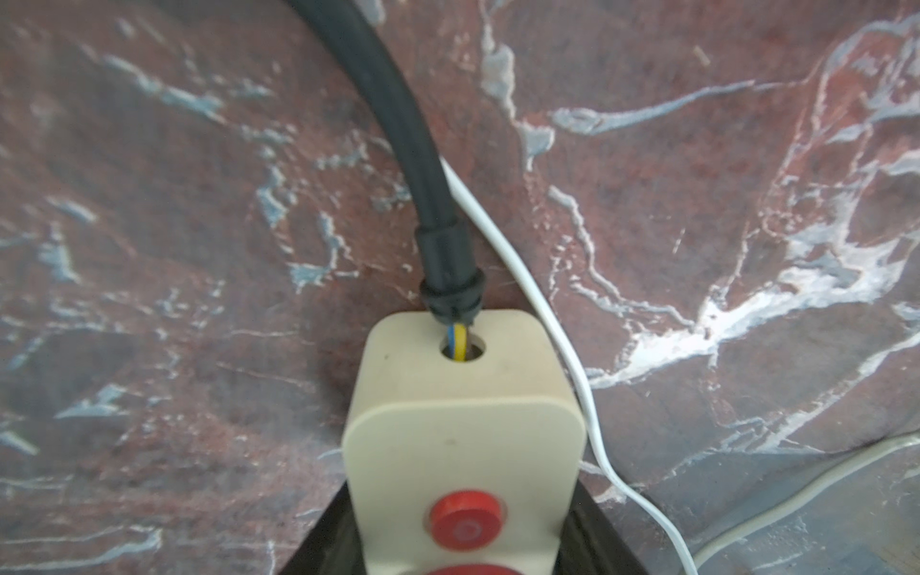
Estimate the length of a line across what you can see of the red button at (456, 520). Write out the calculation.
True size: about 1.5 cm
Edge pixels: (429, 523), (502, 517)
Size in the image = sqrt((502 - 429)^2 + (523 - 517)^2) = 73 px
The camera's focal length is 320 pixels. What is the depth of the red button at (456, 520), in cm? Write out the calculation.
Distance from the camera = focal length * true size / size in the image = 320 * 1.5 / 73 = 6.6 cm
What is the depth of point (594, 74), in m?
0.064
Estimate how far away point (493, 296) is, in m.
0.082
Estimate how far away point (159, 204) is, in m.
0.062
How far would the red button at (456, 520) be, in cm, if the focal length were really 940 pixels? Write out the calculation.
Distance from the camera = focal length * true size / size in the image = 940 * 1.5 / 73 = 19.3 cm
